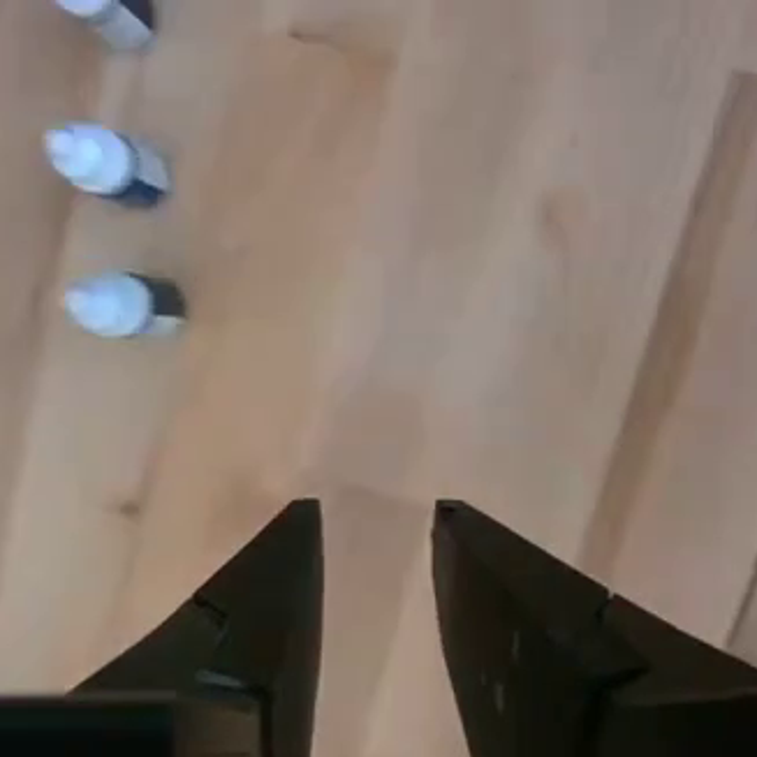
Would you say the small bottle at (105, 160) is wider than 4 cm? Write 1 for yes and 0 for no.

0

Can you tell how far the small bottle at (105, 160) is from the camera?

approx. 20.0 cm

